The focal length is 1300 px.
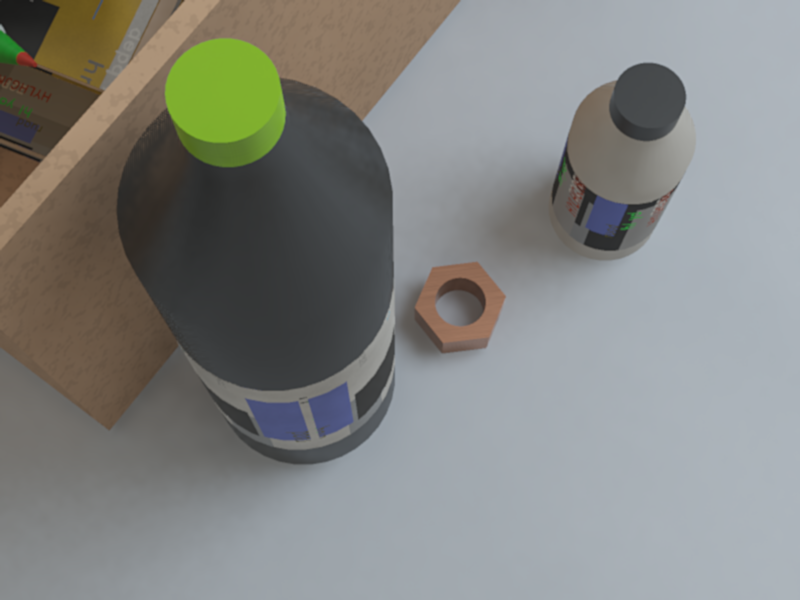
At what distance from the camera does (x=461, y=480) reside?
620mm

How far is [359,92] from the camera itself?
2.099 ft

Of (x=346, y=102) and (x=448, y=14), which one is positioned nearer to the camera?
(x=346, y=102)

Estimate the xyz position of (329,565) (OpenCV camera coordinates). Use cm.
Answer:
(-3.3, 12.4, 60.9)

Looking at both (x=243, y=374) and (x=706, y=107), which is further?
(x=706, y=107)

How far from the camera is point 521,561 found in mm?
609

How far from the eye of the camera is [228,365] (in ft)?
1.463

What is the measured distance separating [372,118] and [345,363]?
0.775 feet

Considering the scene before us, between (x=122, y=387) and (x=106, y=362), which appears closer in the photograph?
(x=106, y=362)

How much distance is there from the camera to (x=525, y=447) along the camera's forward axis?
62.5cm

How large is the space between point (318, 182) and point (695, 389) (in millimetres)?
317

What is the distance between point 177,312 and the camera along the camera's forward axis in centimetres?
40.2

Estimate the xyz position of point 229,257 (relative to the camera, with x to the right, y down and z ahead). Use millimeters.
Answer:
(-50, -12, 378)

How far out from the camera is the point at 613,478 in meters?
0.621

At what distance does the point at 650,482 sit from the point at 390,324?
18.5 cm

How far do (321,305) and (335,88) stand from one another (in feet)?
0.751

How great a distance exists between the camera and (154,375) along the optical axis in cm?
63.3
